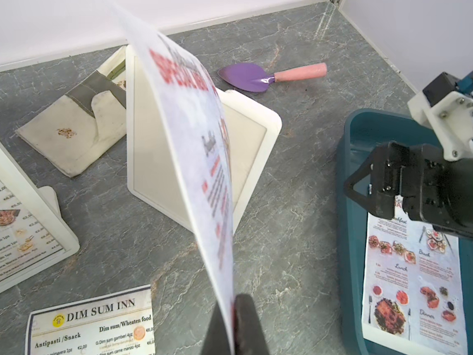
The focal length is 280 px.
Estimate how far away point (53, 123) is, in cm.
45.8
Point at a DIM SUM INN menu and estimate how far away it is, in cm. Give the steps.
Position in the image: (90, 340)
Edge pixels: (25, 346), (154, 346)
Apparent size = 154 - 25 = 129 px
Real size ≈ 14.5 cm
Depth = focal length · real size / apparent size = 280 · 14.5 / 129 = 31.5 cm
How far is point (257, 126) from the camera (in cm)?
24.9
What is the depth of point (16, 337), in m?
0.320
